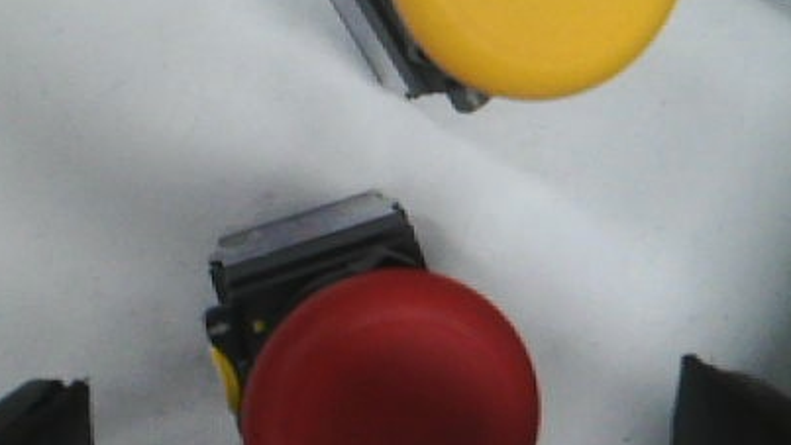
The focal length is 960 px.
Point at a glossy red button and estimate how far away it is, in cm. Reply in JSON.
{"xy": [393, 396], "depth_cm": 11.9}
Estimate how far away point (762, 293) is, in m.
0.215
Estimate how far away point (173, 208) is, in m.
0.186
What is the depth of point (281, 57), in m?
0.185
